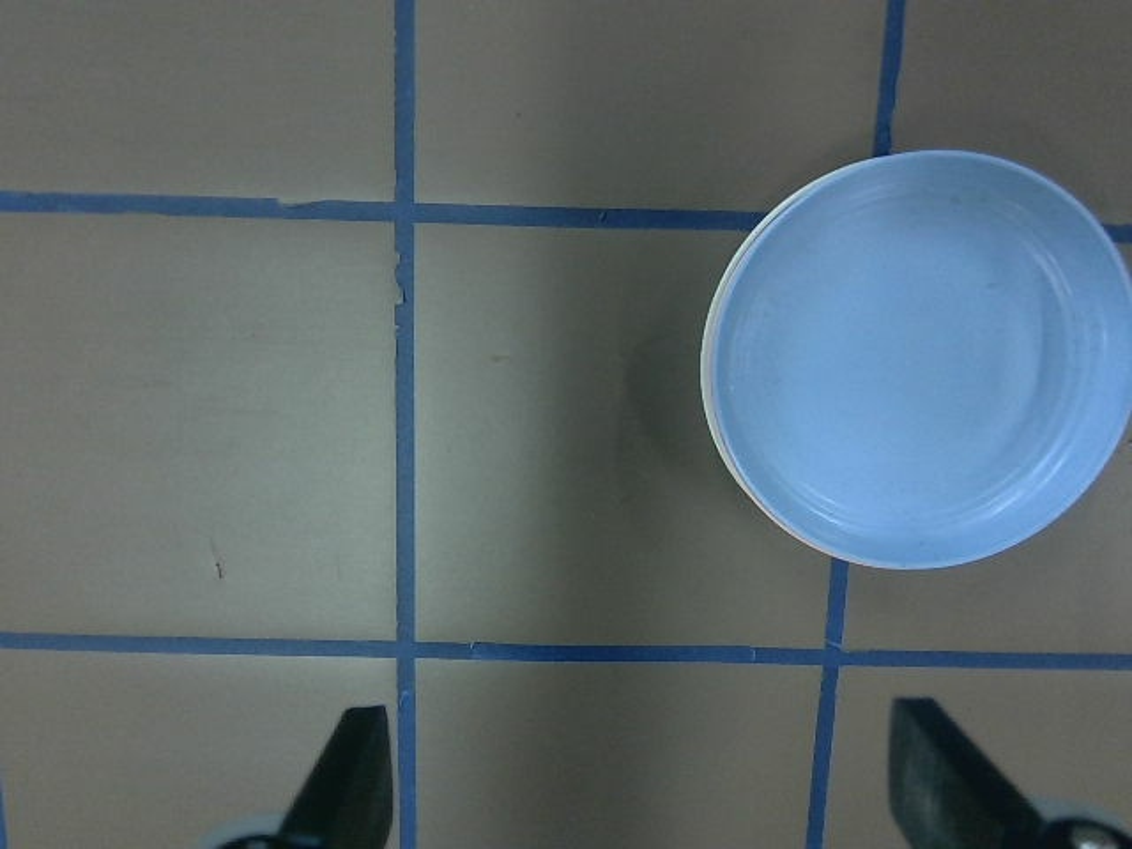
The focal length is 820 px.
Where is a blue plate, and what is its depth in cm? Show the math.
Pixel: (917, 363)
Edge pixels: (917, 152), (917, 566)
Size in the image = 566 - 152 = 414 px
Real size: about 20.6 cm
Depth = focal length * real size / size in the image = 820 * 20.6 / 414 = 40.8 cm
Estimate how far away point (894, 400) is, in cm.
43.6
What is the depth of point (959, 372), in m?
0.433
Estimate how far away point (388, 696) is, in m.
0.471
